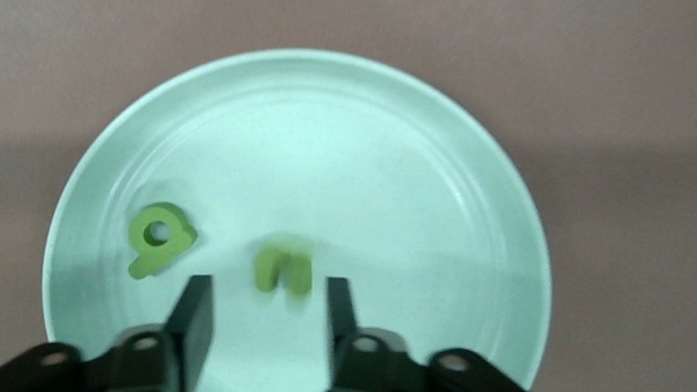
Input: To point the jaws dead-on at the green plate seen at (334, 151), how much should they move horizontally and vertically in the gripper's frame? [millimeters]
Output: 25 to the right / 50 up
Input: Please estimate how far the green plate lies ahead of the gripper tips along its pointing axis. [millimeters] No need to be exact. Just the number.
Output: 45
